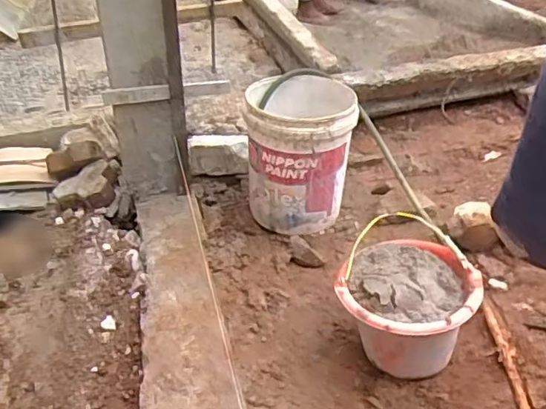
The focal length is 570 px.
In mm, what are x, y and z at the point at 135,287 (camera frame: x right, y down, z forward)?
(-342, 205, 1410)

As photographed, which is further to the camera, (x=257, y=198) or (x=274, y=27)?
(x=274, y=27)

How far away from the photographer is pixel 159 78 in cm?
144.2

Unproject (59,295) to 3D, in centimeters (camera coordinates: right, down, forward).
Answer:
(-52.8, 22.5, 140.7)

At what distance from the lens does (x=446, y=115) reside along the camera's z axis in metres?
1.961

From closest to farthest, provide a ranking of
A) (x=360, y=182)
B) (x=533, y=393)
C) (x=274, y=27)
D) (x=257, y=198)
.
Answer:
(x=533, y=393), (x=257, y=198), (x=360, y=182), (x=274, y=27)

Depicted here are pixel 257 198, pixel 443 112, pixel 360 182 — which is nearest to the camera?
pixel 257 198

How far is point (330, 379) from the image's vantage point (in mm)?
1155

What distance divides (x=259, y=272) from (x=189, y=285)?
174 millimetres

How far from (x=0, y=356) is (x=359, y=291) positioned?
2.608ft

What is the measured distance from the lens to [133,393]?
1200mm

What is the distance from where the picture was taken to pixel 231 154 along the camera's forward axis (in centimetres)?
168.0

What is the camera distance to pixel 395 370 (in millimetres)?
1109

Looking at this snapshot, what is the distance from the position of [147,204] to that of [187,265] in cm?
27.2

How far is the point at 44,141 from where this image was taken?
1.911m

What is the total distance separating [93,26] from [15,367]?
120.5 cm

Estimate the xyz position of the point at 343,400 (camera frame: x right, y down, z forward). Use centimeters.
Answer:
(13.8, 38.7, 111.9)

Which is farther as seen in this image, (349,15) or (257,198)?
(349,15)

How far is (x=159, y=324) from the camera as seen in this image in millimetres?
1273

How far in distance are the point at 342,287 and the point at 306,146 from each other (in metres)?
0.401

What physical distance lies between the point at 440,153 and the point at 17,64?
176.9cm

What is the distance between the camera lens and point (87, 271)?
4.832ft

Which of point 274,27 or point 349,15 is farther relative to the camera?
point 349,15
